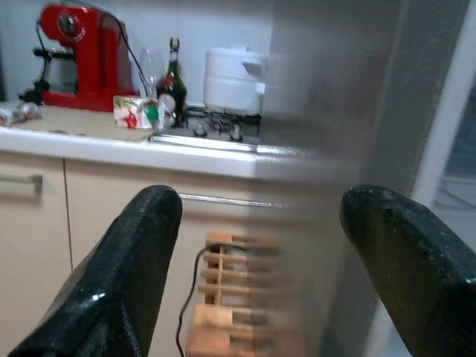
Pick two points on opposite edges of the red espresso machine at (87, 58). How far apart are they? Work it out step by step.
Real size ≈ 29.1 cm
Opposite edges: (33, 51), (130, 64)
Size in the image = √((130 - 33)² + (64 - 51)²) = 98 px
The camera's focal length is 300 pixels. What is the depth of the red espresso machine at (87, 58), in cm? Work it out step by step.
Distance = focal length · real size / size in the image = 300 · 29.1 / 98 = 89.1 cm
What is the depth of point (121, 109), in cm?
69.1
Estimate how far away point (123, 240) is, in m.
0.066
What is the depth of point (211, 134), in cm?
65.2
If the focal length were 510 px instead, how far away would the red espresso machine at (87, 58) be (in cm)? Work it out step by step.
Distance = focal length · real size / size in the image = 510 · 29.1 / 98 = 151.4 cm
